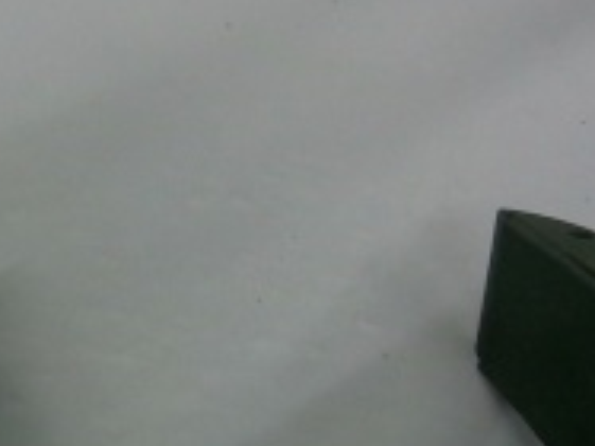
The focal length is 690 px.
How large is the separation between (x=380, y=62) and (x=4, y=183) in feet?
0.254

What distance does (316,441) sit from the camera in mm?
114

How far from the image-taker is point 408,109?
14.0cm

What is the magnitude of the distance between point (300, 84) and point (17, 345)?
73 mm

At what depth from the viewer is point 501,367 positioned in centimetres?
11.0

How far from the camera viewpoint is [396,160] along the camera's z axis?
13.5cm

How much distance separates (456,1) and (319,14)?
30 millimetres

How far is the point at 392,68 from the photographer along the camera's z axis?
0.143 m

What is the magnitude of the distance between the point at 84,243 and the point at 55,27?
4.7 cm

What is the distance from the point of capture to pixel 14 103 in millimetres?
124

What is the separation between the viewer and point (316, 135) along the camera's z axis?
5.27 inches

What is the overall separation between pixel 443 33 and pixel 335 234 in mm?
51

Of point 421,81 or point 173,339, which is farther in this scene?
point 421,81

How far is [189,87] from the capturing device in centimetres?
13.3

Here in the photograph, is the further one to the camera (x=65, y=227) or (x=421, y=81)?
(x=421, y=81)

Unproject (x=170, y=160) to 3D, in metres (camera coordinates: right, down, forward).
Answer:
(-0.024, -0.011, 0.126)

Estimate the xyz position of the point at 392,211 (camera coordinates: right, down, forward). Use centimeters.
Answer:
(1.7, -0.2, 13.3)

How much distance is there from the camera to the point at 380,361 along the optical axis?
122 millimetres

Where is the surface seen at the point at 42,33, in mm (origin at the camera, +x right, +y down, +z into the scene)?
(-51, -38, 132)

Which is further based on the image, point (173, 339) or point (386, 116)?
point (386, 116)
